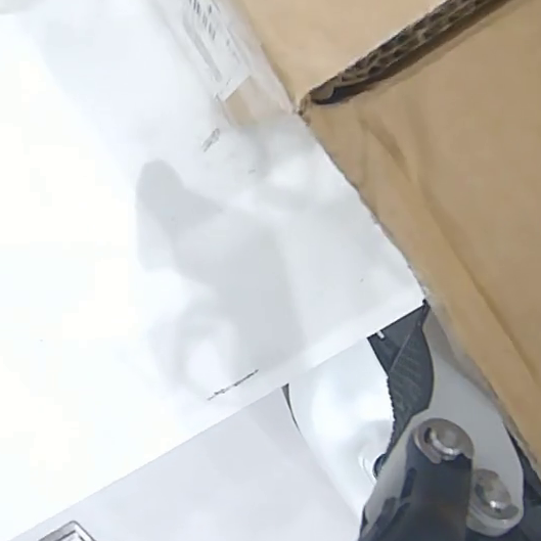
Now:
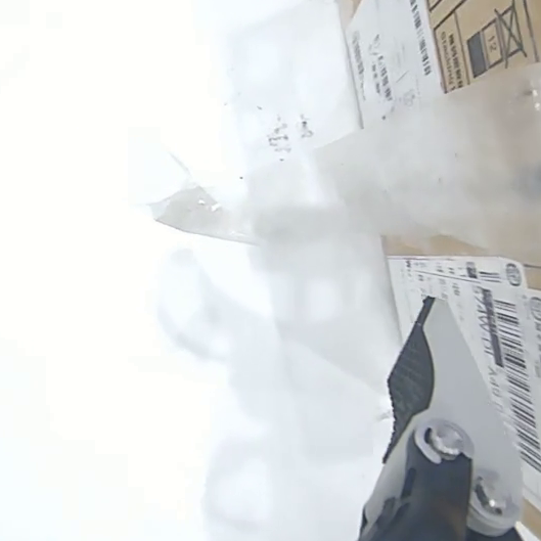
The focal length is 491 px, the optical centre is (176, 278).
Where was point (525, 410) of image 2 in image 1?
out of view
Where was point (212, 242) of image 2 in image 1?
out of view
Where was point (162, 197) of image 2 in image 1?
out of view
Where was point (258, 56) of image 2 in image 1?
out of view
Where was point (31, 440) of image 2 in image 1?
out of view
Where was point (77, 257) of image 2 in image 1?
out of view
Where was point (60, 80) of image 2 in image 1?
out of view
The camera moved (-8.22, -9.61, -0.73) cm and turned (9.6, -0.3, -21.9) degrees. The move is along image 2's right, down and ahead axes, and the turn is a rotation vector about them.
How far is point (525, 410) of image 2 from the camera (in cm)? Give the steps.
In image 1: out of view, so can't triangulate
Depth ~ 14.9 cm
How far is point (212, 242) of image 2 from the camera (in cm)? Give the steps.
In image 1: out of view, so can't triangulate
Depth ~ 27.4 cm
